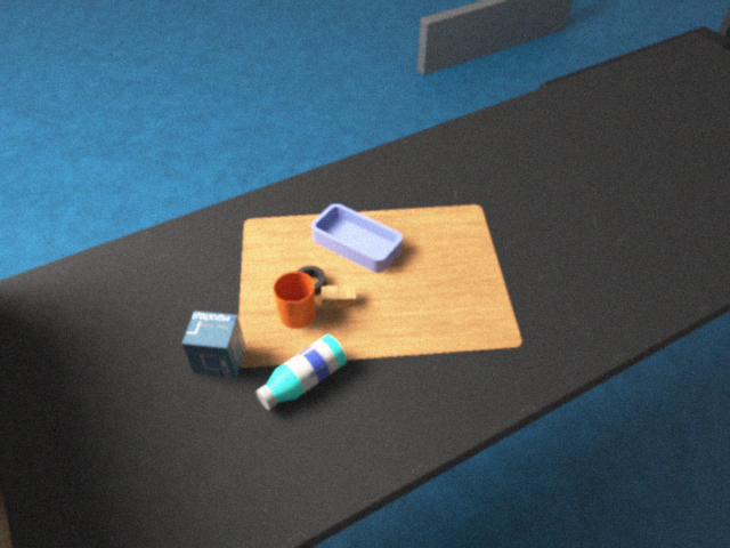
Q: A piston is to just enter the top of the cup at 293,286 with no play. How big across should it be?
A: Roughly 5.7 cm
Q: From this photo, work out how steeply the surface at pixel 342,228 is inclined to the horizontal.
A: Roughly 0°
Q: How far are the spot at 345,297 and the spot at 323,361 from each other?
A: Roughly 13.2 cm
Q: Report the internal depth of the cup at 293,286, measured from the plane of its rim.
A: Roughly 6.3 cm
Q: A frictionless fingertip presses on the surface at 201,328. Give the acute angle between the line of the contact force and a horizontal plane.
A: Roughly 90°
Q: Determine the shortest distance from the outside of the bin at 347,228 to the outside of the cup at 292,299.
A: Roughly 10.8 cm
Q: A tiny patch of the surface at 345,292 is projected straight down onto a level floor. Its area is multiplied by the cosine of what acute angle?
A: Roughly 2°
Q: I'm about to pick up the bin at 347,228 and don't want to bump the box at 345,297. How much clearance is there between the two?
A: Roughly 5.4 cm
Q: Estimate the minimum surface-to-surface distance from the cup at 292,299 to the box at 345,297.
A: Roughly 1.1 cm
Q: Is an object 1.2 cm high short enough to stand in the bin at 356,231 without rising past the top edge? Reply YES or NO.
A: YES
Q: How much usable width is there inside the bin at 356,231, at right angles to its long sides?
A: Roughly 6.2 cm
